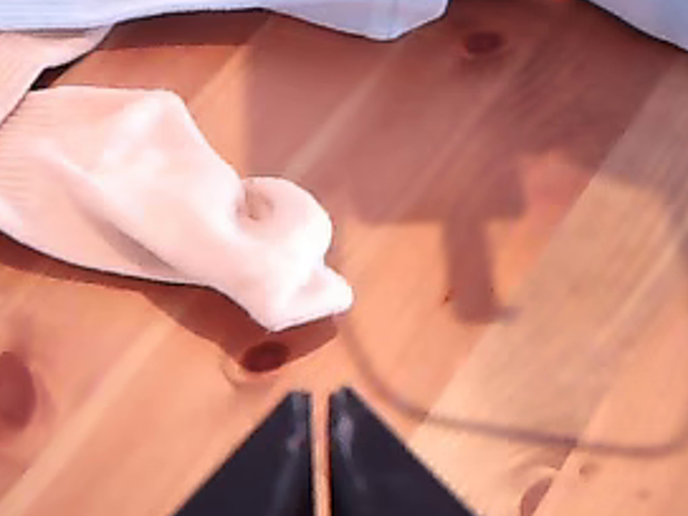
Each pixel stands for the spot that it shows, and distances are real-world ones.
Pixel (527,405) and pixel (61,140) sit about 18.6 centimetres from each other.
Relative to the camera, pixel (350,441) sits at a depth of 11.7 centimetres.
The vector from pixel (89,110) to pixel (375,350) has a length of 13.5 centimetres.
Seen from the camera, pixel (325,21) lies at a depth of 44.0 centimetres.
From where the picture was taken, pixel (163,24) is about 44.2 centimetres away.
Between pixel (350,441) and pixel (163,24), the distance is 35.1 centimetres.
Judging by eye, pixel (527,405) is 38.7 centimetres from the camera.
